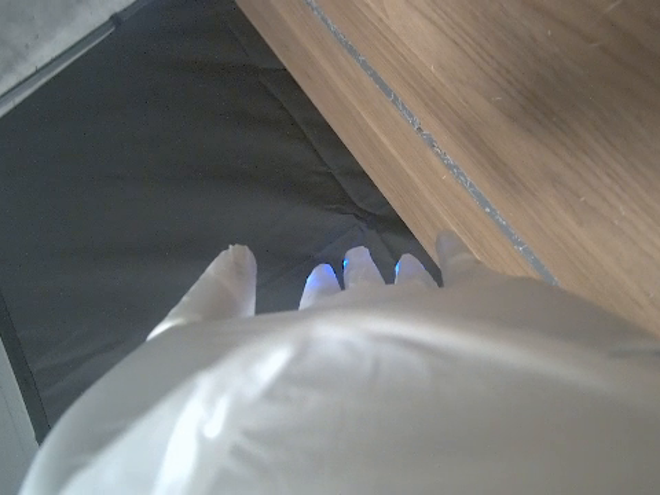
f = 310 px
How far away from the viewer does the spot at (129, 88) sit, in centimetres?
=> It's roughly 75.6 centimetres from the lens.
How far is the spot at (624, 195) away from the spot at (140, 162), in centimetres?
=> Straight line: 81.4 centimetres.
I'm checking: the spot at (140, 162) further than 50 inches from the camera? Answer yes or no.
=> no
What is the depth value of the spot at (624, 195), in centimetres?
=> Estimated at 16.5 centimetres.
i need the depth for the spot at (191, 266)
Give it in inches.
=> Estimated at 25.1 inches.
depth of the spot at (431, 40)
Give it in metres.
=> About 0.233 metres.
